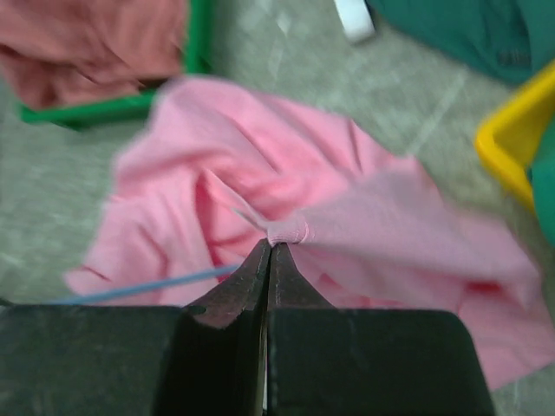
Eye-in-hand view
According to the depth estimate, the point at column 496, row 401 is 27.9 cm from the camera.
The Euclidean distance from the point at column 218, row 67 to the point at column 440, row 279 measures 34.7 cm.
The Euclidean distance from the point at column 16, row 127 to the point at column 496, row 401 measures 68.1 cm.
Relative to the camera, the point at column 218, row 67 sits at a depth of 42.3 cm.
